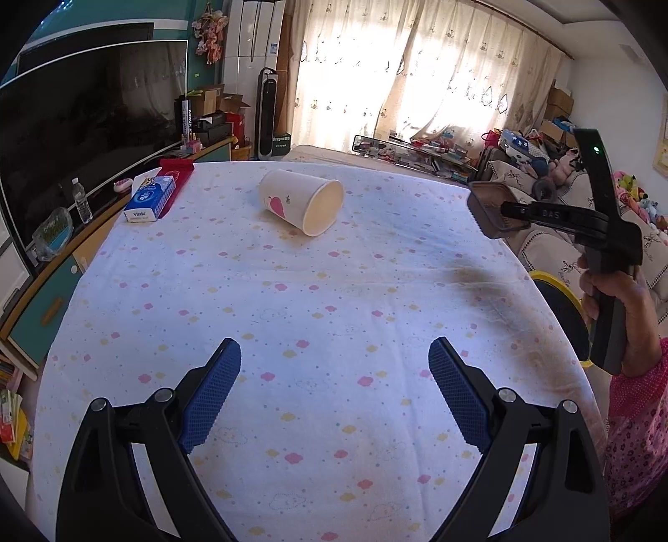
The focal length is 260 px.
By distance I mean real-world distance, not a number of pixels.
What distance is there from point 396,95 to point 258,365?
2.88m

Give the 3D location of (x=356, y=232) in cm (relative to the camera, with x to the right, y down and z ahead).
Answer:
(3.0, -5.1, 31.0)

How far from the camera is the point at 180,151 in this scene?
140.1 centimetres

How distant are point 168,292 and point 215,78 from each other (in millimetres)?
2600

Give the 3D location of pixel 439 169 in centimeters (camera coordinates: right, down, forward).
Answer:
(104.8, -103.5, 221.1)

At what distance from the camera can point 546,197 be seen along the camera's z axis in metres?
1.55

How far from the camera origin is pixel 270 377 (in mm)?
168

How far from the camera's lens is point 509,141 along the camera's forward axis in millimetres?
1680

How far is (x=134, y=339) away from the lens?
163 mm

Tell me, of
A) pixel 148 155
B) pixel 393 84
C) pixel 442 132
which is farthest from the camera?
pixel 442 132

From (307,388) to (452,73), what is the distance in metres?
2.96

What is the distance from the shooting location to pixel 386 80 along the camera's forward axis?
6.728 ft

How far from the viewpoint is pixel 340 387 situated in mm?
171

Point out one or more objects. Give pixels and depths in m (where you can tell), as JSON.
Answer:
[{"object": "cloth-covered table", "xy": [292, 313], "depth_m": 0.212}, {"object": "white paper cup", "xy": [301, 201], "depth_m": 0.258}, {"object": "blue tissue pack", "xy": [150, 199], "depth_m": 0.267}, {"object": "red packet", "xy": [178, 171]}]

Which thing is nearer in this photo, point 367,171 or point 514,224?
point 514,224

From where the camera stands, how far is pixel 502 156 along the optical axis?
1.78 metres

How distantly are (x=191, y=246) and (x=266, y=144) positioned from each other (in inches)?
91.71

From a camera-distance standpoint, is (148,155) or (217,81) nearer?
(148,155)
